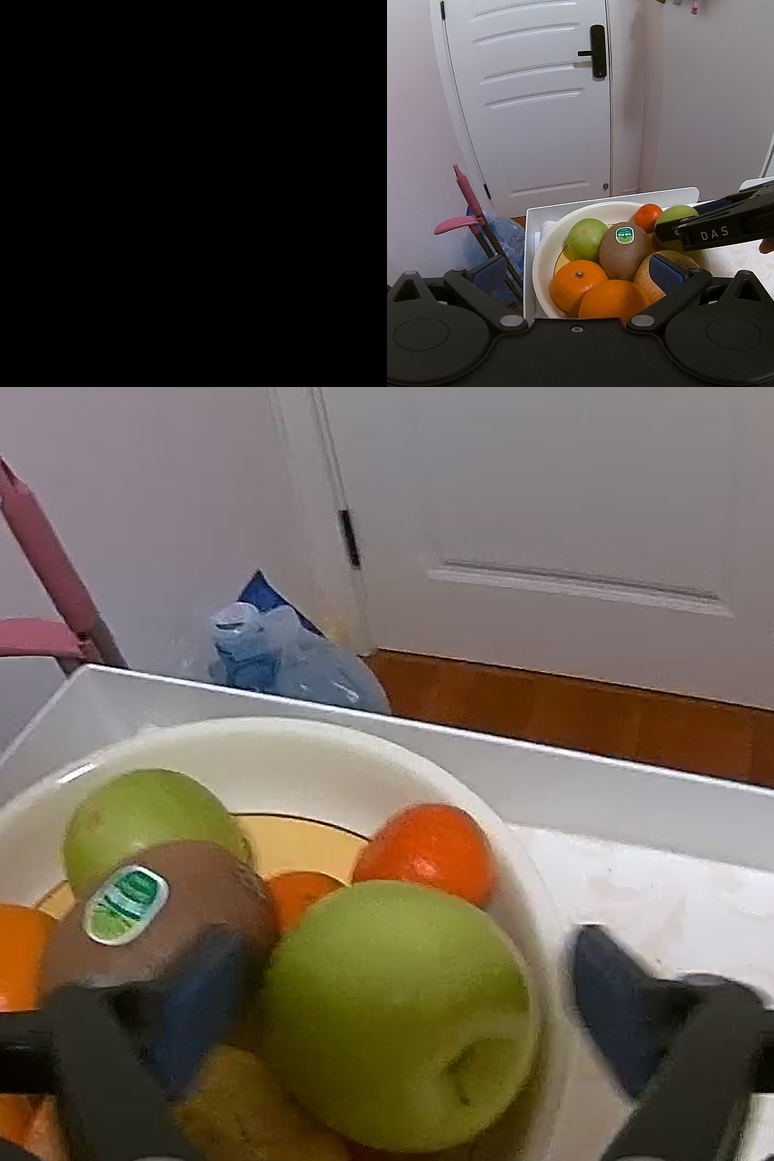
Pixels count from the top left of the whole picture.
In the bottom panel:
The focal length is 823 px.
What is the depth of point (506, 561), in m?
1.258
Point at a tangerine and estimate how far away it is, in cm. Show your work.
Position in the image: (431, 852)
Edges: (373, 838), (494, 861)
Apparent size = √((494 - 373)² + (861 - 838)²) = 123 px
Real size ≈ 3.1 cm
Depth = focal length × real size / apparent size = 823 × 3.1 / 123 = 20.7 cm
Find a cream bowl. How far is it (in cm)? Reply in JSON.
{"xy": [528, 885], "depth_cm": 20.5}
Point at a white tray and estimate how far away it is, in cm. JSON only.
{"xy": [663, 786], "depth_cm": 22.1}
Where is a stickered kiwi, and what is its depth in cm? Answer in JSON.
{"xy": [165, 912], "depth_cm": 17.2}
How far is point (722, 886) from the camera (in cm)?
22.7
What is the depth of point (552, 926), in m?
0.196
